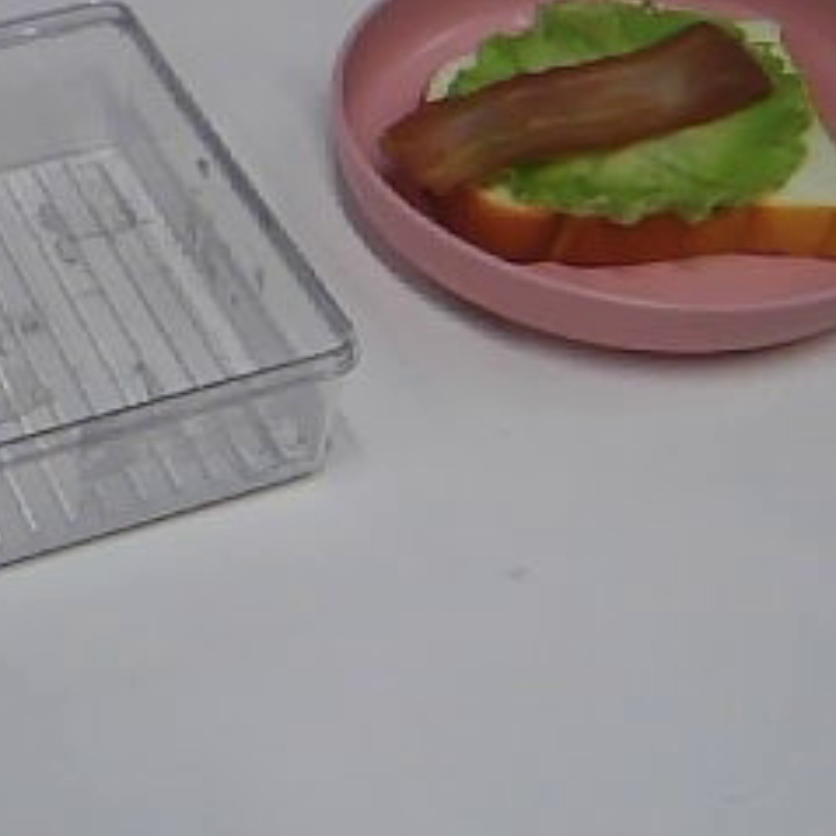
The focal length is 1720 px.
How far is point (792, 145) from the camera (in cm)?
55.3
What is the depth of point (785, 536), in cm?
48.3
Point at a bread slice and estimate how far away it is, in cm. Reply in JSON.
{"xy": [816, 215], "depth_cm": 54.1}
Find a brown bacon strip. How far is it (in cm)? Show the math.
Pixel: (690, 75)
Opposite edges: (394, 162), (753, 56)
Size in the image = √((753 - 394)² + (162 - 56)²) = 374 px
True size ≈ 12.6 cm
Distance = focal length × true size / size in the image = 1720 × 12.6 / 374 = 57.9 cm
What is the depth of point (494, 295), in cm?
53.0
